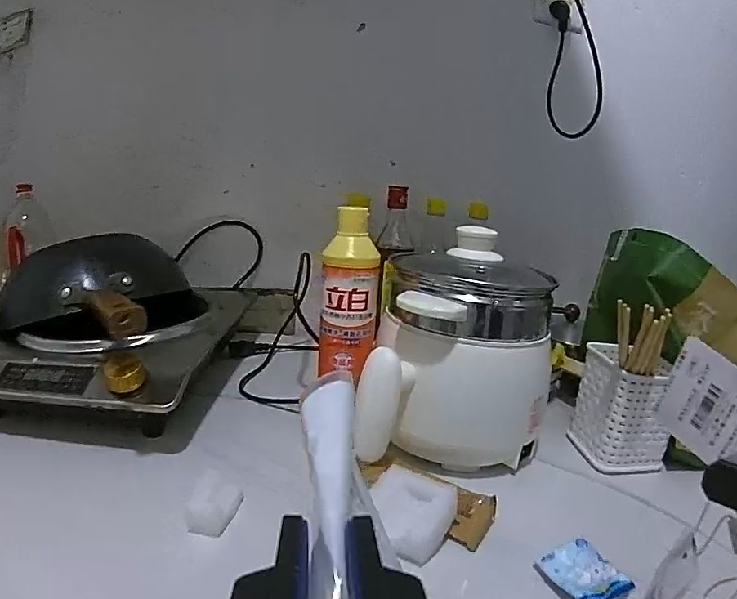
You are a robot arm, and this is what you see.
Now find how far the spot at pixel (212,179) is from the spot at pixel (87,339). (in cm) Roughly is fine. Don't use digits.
forty centimetres
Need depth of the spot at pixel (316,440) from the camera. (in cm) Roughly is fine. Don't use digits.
fifteen centimetres
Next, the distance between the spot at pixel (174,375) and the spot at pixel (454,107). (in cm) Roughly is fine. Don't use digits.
sixty centimetres
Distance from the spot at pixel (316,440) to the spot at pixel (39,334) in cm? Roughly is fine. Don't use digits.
fifty-three centimetres
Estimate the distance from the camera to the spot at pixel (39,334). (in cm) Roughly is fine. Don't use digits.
fifty-two centimetres
